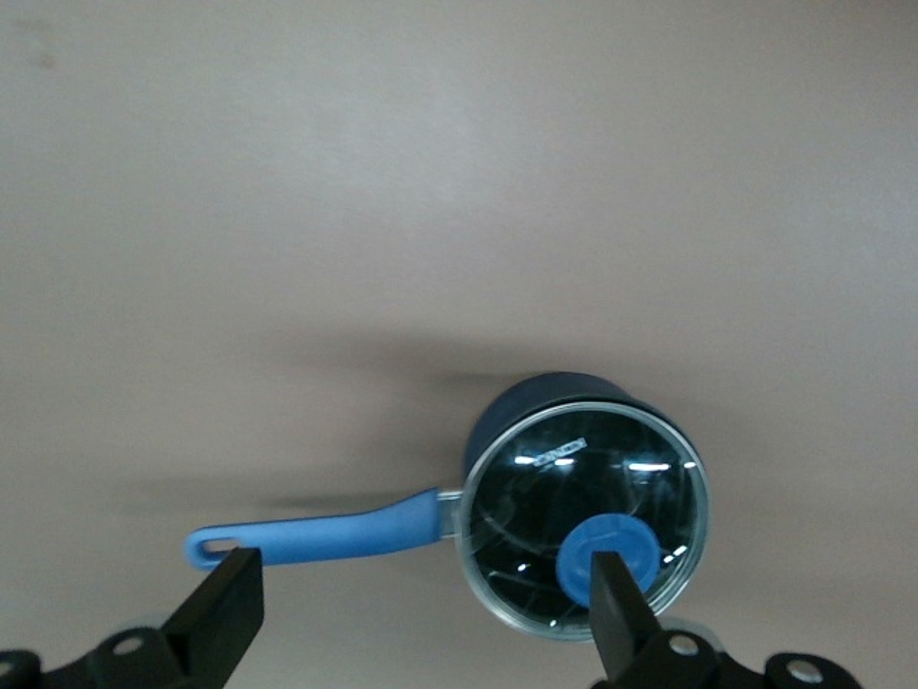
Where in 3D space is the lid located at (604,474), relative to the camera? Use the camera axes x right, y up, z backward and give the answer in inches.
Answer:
[3.5, -3.0, -13.6]
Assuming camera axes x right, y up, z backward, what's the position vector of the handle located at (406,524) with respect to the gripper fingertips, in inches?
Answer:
[-1.1, -2.1, -8.0]
